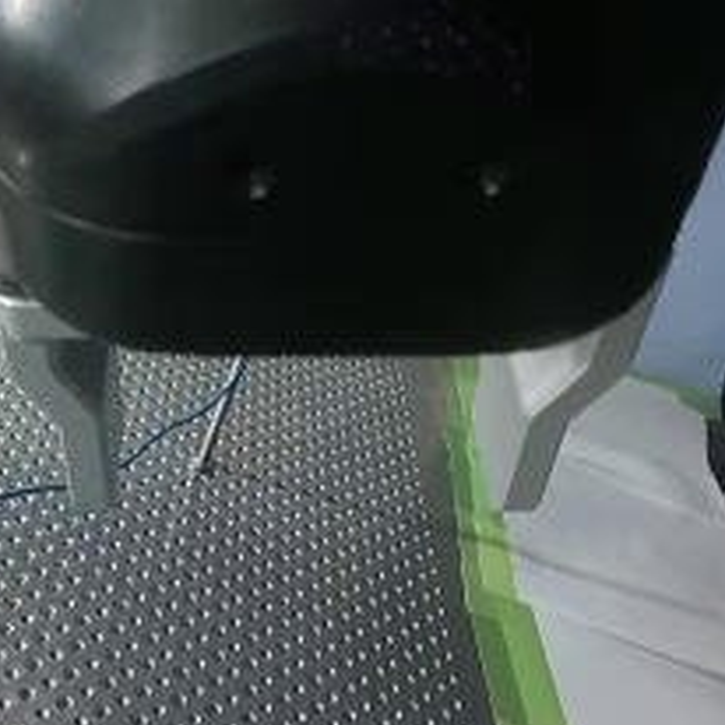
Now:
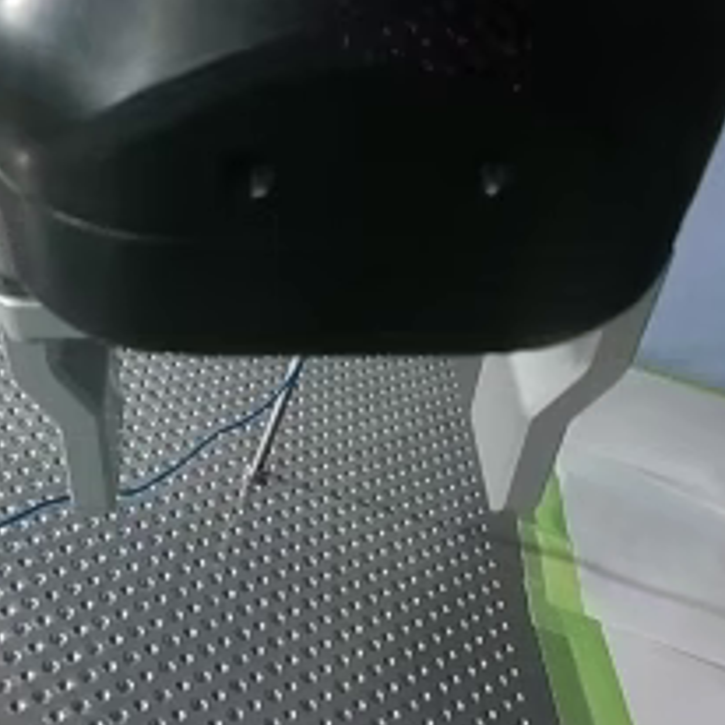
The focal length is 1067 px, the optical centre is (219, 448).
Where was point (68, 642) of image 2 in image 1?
[15, 631]
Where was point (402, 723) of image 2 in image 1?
[340, 706]
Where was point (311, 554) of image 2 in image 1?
[255, 543]
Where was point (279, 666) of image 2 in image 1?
[222, 653]
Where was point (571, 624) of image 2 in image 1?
[505, 609]
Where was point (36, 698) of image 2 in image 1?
out of view
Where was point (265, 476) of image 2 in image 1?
[212, 467]
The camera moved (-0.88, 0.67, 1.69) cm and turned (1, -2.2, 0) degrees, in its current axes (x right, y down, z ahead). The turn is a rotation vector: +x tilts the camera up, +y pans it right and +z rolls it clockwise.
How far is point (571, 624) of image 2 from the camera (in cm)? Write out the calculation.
In image 1: (505, 609)
Lens distortion: small
Without the rotation = (505, 609) rotated by (-1, 2.2, 0) degrees = (550, 630)
Shift in x = 550 − 571 = -21 px
Pixels from centre = 550 − 219 = 331 px
Depth = (focal length × move right − pixels from centre × move ahead) / shift = (1067 × (-0.88) − 331 × 1.69) / (-21) = (-938.96 − 559.39) / (-21) = -1498.35 / (-21) = 71.3 cm
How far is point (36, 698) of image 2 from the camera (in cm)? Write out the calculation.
In image 1: out of view, so can't triangulate
Depth by eye ≈ 53.2 cm
